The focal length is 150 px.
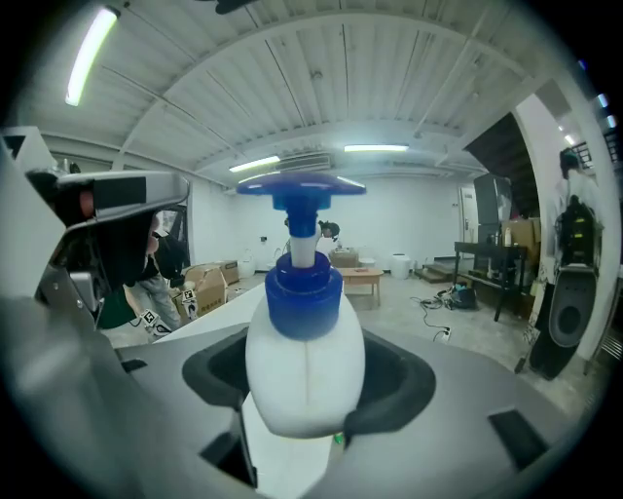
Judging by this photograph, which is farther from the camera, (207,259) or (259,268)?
(259,268)

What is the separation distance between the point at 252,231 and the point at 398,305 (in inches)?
149.90

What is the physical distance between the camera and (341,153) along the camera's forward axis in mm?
2822

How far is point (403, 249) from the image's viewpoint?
325.8cm

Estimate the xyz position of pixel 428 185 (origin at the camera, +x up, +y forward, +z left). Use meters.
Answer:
(1.646, 2.959, -2.920)

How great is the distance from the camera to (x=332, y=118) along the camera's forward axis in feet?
5.84

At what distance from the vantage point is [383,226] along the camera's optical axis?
10.800ft

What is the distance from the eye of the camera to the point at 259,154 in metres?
2.48

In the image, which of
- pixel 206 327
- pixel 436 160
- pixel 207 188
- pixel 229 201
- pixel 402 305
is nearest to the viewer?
pixel 206 327

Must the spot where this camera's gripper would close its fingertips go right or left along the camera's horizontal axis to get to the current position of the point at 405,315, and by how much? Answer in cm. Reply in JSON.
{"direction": "right", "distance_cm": 112.4}

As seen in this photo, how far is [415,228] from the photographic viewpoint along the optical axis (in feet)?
10.35

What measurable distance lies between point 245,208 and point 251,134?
2224mm

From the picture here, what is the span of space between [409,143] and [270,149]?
8.814ft

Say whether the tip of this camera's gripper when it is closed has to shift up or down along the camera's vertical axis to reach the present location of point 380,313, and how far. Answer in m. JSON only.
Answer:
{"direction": "down", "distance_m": 0.737}

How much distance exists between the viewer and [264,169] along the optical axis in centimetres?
310.1

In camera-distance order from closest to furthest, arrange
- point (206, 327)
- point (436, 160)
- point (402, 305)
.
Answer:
point (206, 327)
point (402, 305)
point (436, 160)

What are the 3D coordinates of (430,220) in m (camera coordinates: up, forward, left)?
(0.748, 3.057, -2.941)

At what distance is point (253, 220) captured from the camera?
3862 millimetres

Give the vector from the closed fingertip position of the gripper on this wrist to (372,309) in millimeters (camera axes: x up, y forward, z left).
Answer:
(-724, 1666, -780)

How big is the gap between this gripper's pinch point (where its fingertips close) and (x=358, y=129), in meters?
2.65

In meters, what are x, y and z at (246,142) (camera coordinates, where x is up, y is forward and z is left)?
(1.956, 2.160, 1.214)

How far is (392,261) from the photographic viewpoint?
3101mm

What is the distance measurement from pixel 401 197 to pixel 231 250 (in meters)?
4.77

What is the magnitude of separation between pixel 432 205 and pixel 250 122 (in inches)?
167.48

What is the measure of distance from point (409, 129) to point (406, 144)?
12.00 inches

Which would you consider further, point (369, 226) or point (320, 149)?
point (369, 226)

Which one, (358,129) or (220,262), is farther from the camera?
(220,262)
